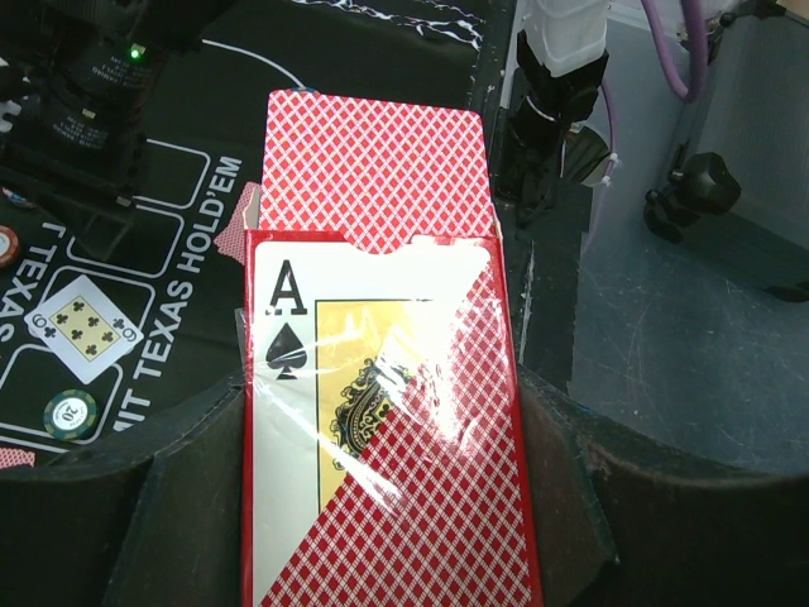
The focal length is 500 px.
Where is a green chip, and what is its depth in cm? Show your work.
Pixel: (71, 411)
Edges: (44, 415), (96, 415)
Span in the image = 96 - 44 = 52 px
Actual span ~ 4.0 cm
Distance = focal length * actual span / span in the image = 500 * 4.0 / 52 = 38.5 cm
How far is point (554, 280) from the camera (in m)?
0.537
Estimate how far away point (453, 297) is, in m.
0.120
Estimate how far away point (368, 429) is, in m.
0.109
